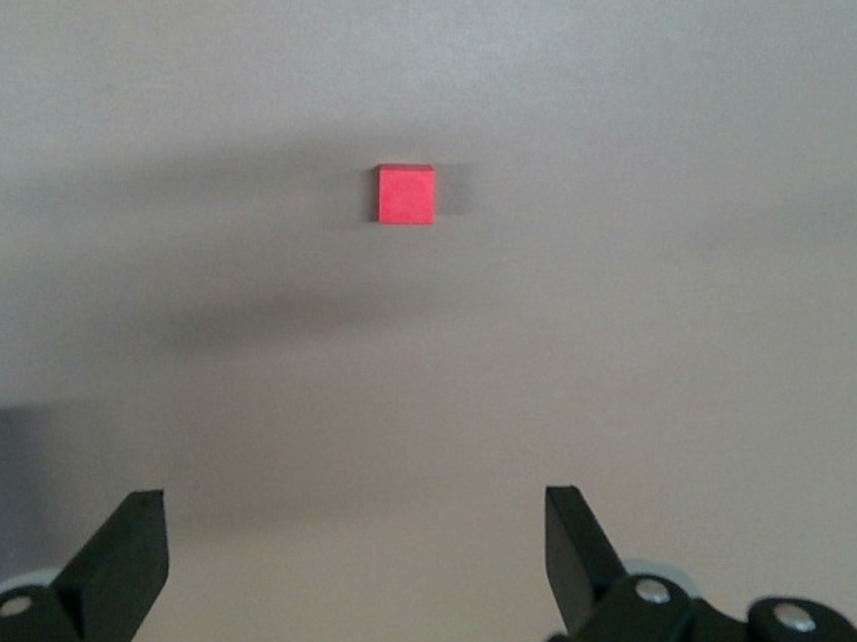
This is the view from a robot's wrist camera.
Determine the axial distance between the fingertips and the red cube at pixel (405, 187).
~260 mm
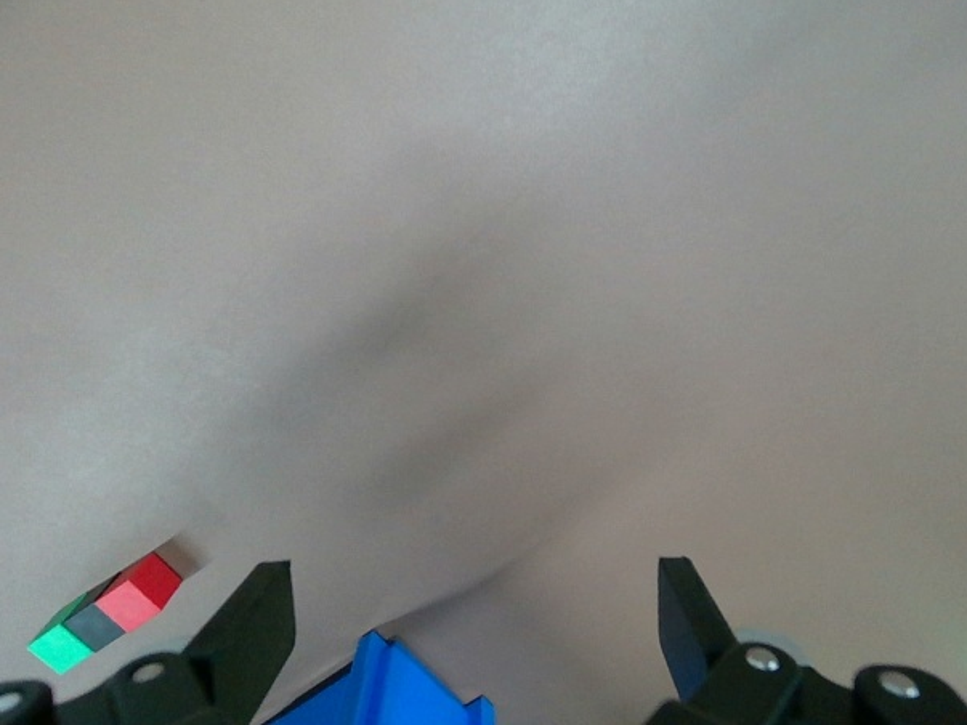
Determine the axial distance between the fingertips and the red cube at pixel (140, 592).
~281 mm
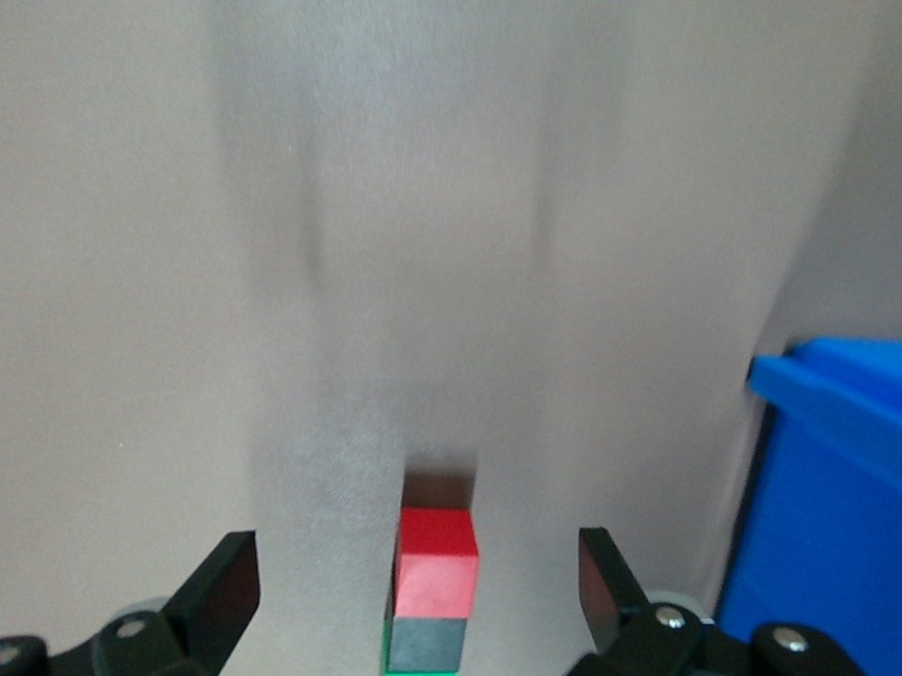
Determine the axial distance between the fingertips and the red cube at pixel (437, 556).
~69 mm
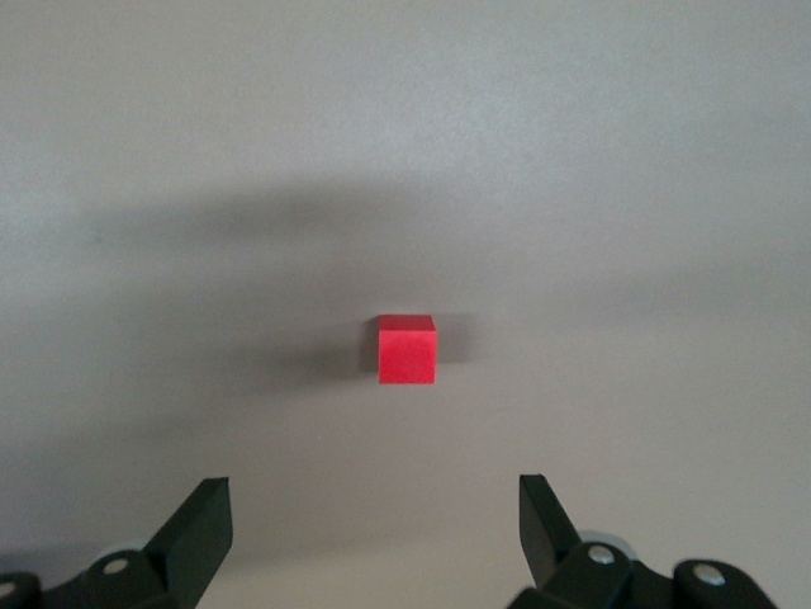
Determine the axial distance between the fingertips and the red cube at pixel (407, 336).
~138 mm
